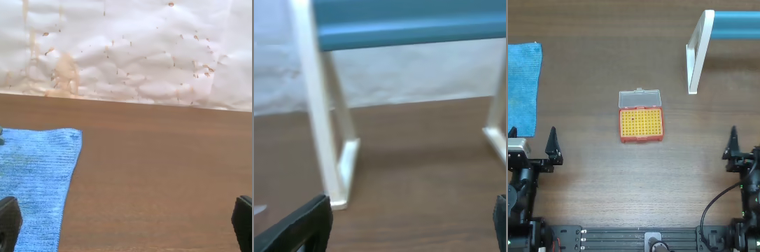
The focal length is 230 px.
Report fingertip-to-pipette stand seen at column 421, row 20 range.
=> Around 0.240 m.
